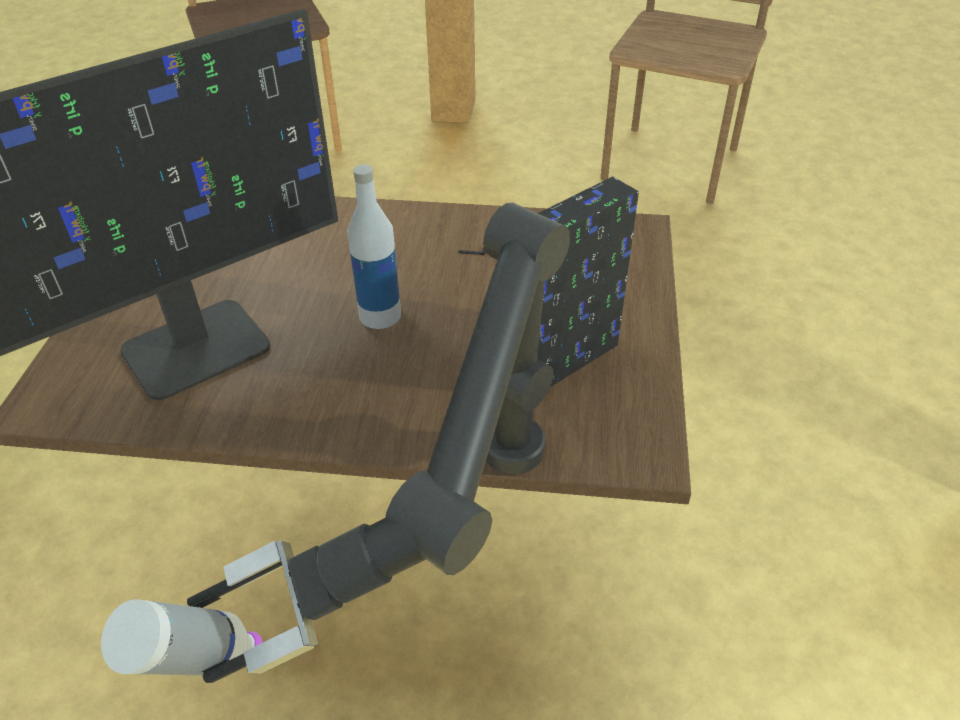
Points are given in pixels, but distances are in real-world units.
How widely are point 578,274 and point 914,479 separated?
1.272 meters

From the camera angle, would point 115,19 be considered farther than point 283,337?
Yes

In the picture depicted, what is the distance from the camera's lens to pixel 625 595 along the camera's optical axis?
6.091ft

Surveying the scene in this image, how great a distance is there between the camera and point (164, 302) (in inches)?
55.33

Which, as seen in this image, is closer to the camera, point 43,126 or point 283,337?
point 43,126

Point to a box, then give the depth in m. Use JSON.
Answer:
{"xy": [588, 277], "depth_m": 1.309}

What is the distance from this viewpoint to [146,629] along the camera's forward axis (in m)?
0.808

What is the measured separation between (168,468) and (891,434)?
1.823 meters

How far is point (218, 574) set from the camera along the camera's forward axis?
1.904m

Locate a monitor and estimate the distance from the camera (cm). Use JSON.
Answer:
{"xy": [160, 192], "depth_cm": 128.1}

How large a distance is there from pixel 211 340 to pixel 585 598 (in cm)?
95.7

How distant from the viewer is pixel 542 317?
128.7 cm

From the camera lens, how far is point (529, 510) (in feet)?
6.632

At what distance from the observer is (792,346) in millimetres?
2421

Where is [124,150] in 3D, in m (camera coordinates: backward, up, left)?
(-1.212, 0.297, 0.503)

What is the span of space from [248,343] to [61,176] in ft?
1.372

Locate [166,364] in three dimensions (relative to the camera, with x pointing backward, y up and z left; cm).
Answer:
(-145.0, -0.8, 53.1)

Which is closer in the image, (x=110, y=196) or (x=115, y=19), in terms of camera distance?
(x=110, y=196)

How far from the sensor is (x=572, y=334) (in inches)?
53.92
